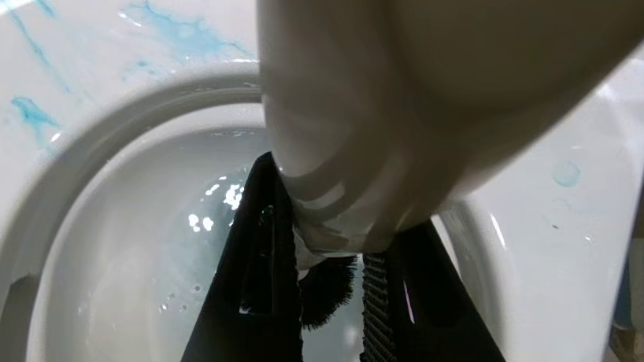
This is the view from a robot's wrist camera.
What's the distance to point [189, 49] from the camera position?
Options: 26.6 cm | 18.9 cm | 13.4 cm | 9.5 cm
26.6 cm
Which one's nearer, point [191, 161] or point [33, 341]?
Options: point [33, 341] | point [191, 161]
point [33, 341]
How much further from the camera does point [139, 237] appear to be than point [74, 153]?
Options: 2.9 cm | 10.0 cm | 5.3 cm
10.0 cm
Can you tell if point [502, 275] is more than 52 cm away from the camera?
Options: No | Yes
No
